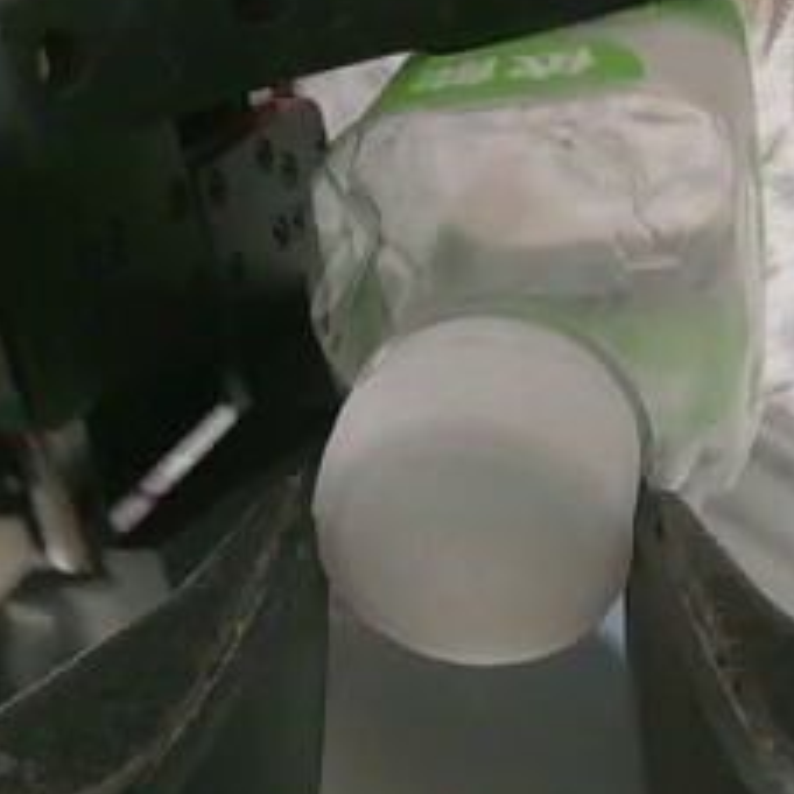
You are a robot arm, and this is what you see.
I'm about to grab the white cap at pixel (x=480, y=459). How wide is it?
Answer: 3.1 centimeters.
